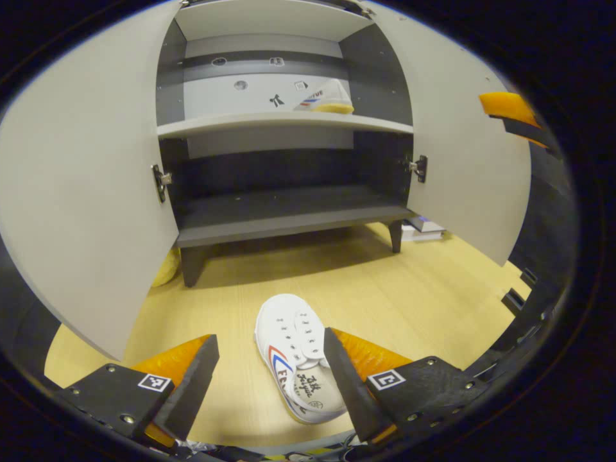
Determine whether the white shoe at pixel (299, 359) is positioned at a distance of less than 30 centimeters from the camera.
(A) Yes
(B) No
(A) Yes
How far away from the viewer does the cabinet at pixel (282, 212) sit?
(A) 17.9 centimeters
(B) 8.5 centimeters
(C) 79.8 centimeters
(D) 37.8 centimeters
(D) 37.8 centimeters
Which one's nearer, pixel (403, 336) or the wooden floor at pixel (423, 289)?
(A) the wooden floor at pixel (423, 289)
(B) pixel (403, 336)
(B) pixel (403, 336)
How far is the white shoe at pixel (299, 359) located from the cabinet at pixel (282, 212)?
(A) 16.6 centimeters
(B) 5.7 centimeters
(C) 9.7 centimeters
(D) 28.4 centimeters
(D) 28.4 centimeters
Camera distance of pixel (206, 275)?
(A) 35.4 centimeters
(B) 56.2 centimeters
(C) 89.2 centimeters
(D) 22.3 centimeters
(A) 35.4 centimeters
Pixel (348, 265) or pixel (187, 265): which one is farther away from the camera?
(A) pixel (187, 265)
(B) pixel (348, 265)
(B) pixel (348, 265)
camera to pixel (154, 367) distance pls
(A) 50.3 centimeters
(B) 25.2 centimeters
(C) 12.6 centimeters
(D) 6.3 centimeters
(D) 6.3 centimeters
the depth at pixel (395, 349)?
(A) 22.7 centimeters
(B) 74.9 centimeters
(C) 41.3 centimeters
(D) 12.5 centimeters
(A) 22.7 centimeters
